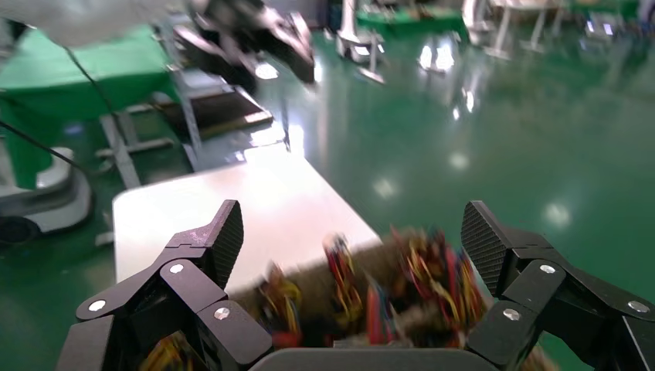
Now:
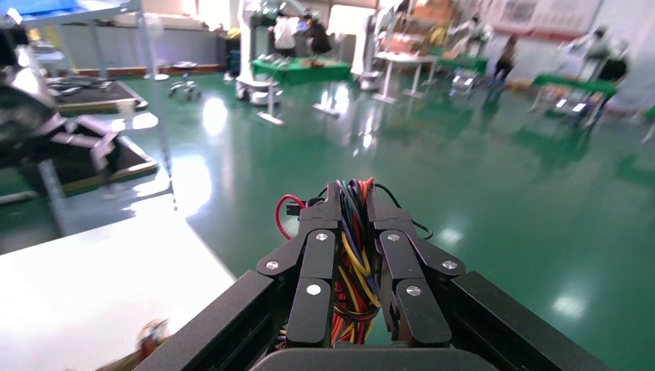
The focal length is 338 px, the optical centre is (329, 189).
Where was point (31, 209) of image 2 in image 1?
[171, 154]
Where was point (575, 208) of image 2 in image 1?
out of view
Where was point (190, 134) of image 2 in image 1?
[291, 90]
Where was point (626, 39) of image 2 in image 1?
out of view
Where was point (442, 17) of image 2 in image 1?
out of view
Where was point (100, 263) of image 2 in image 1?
[243, 194]
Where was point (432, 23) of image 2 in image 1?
out of view
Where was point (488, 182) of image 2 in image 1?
[628, 149]
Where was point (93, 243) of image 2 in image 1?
[235, 177]
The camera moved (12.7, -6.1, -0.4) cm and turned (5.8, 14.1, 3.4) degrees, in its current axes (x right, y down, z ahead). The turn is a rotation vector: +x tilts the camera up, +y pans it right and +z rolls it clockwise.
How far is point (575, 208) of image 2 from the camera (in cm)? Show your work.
In image 1: out of view, so can't triangulate
Depth by eye ~ 255.6 cm
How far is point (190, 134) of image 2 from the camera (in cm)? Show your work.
In image 1: (291, 90)
Lens distortion: small
Corrected for the turn = (291, 90) rotated by (-5.8, -14.1, -3.4) degrees = (199, 126)
Shift in x = 199 - 190 = 9 px, too small to triangulate
Depth by eye ~ 307.9 cm
